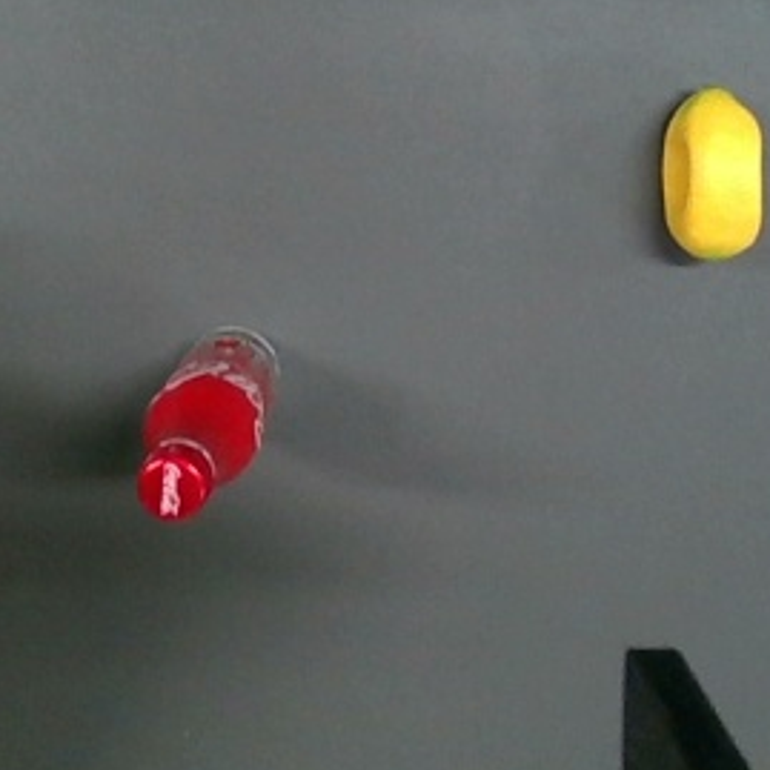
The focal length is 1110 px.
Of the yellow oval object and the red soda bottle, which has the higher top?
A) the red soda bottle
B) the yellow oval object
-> A
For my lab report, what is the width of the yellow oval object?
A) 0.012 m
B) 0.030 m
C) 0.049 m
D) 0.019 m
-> C
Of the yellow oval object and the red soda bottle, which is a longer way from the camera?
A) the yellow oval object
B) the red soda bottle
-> A
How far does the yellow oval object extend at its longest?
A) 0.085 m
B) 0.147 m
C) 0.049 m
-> A
